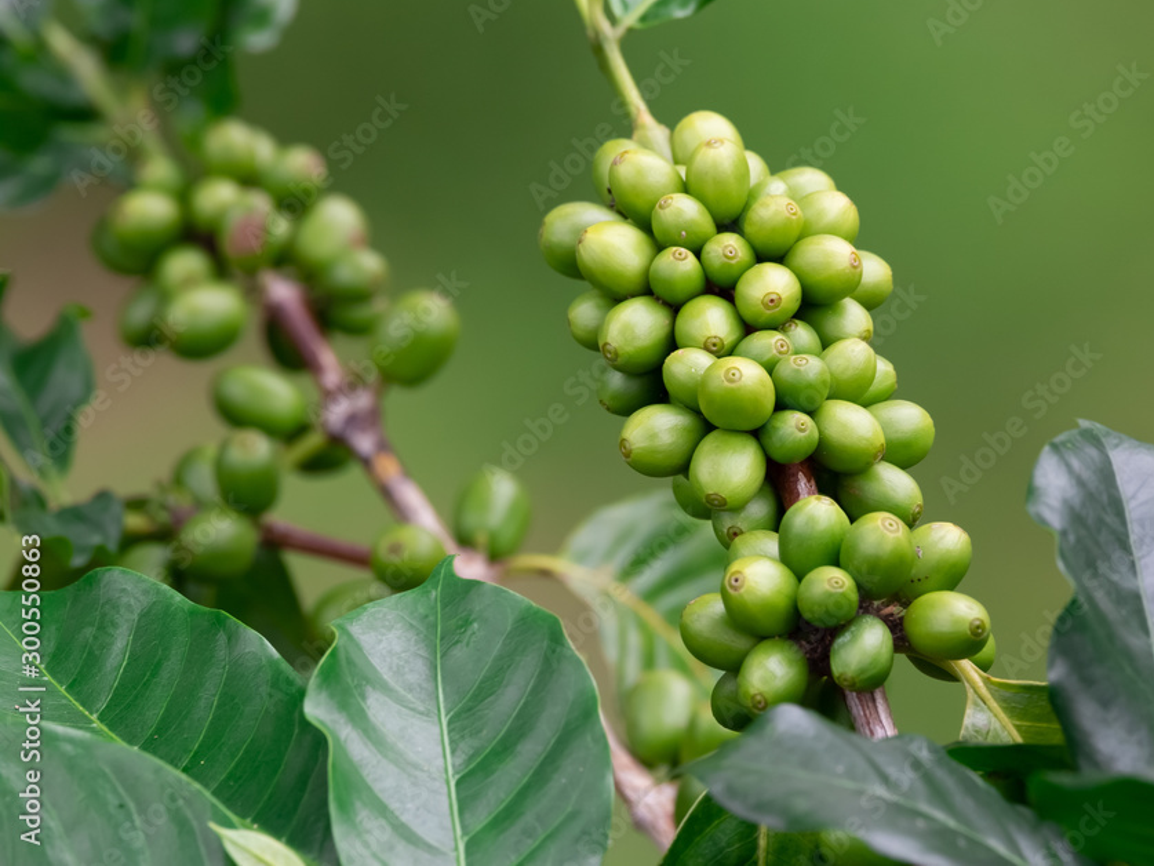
Input: Length of the cluster of green coffee berry at pixel (761, 393)? [inches] Round it. Just the number.
Output: 4
Input: What would you say the width of the cluster of green coffee berry at pixel (761, 393) is? [inches] Round it. Just the number.
Output: 2
